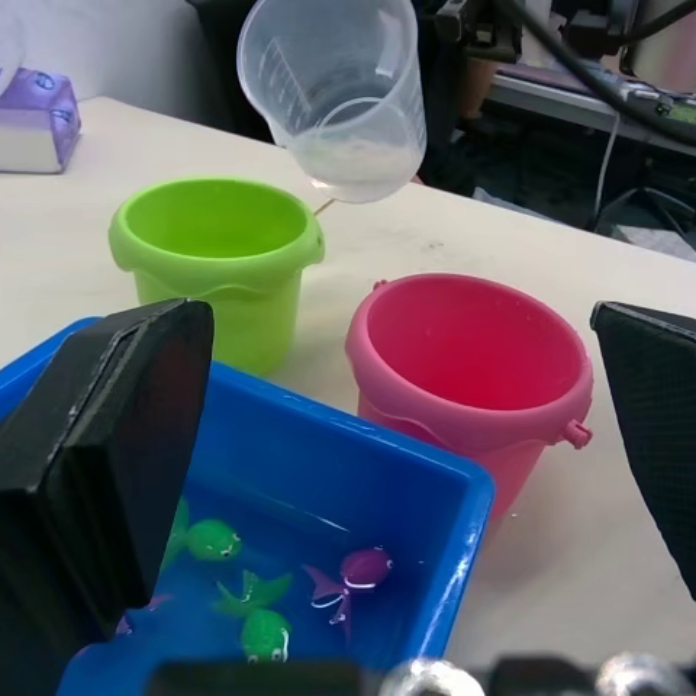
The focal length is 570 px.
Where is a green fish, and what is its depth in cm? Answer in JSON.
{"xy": [266, 631], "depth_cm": 21.0}
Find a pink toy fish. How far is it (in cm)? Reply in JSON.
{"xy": [366, 569], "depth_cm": 23.4}
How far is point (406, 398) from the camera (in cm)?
23.1
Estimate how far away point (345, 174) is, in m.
0.334
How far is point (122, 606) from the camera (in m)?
0.068
